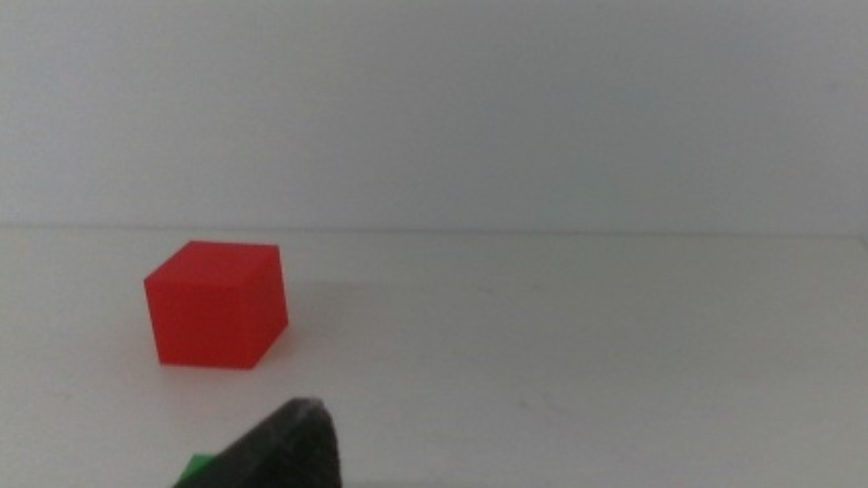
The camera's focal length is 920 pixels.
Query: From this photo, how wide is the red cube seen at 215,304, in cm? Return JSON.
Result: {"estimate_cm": 7.2}
